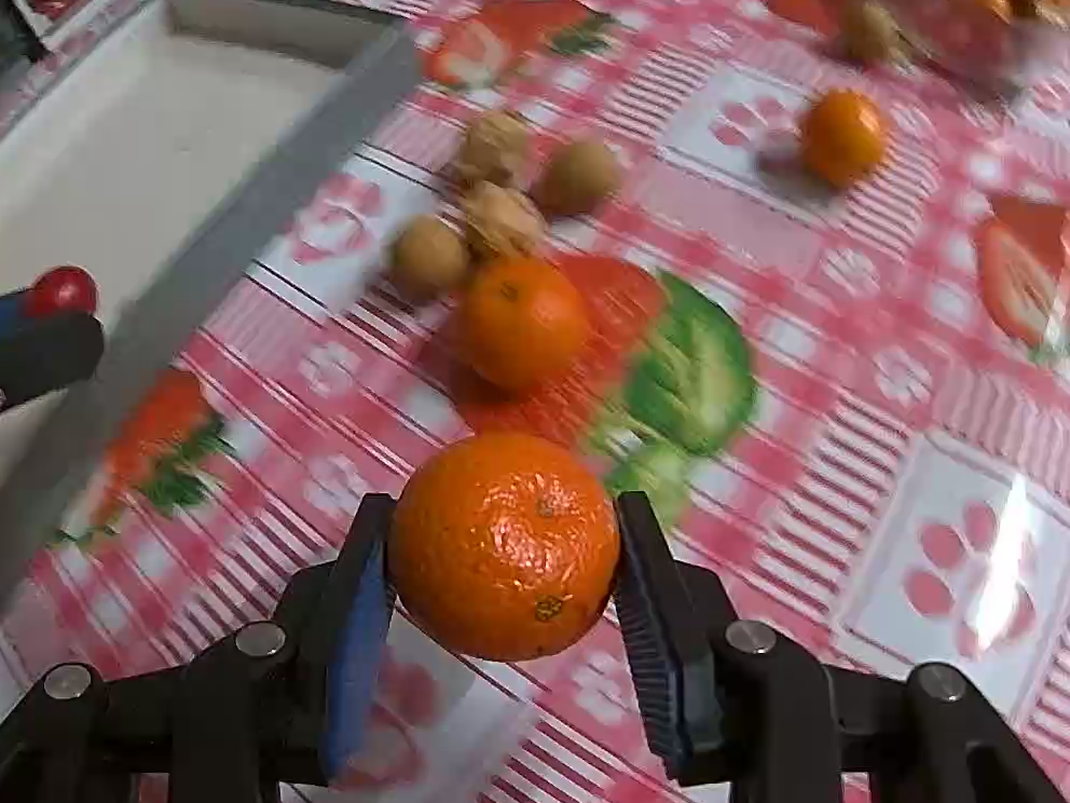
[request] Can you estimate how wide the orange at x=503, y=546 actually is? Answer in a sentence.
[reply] It's about 36 millimeters across.
